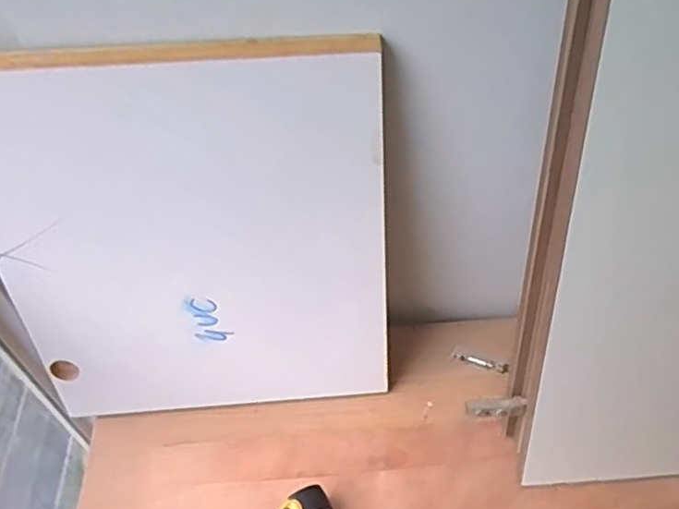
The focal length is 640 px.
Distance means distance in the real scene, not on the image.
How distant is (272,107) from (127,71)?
138 millimetres

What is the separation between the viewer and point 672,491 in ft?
2.439

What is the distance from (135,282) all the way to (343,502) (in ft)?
1.189

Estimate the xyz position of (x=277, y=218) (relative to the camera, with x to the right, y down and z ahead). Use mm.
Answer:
(-67, -38, 706)

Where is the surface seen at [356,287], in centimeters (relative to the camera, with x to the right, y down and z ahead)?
(2.0, 4.0, 75.3)

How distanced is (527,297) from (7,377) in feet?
2.435

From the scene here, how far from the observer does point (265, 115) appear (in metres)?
0.660

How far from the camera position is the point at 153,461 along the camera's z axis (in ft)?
2.654

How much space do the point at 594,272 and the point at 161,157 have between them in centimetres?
44.8

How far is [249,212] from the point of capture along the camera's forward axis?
70.5cm

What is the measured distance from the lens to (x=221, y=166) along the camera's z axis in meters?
0.686

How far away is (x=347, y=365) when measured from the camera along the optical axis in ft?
2.653

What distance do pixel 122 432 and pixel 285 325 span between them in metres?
0.277

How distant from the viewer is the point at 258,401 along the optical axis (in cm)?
85.4

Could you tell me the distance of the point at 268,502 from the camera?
2.488 feet

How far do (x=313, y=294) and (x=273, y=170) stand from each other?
154 millimetres

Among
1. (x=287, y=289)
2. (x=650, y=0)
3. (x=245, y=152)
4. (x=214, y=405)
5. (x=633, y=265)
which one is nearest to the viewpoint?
(x=650, y=0)

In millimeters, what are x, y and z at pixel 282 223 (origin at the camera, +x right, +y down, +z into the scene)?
(-62, -33, 709)

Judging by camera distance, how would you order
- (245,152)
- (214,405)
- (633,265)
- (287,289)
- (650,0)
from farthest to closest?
(214,405) → (287,289) → (245,152) → (633,265) → (650,0)

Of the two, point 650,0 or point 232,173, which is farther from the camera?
point 232,173

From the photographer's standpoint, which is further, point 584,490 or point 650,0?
point 584,490

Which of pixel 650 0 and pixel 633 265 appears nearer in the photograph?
pixel 650 0

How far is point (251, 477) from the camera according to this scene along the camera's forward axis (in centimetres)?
78.6
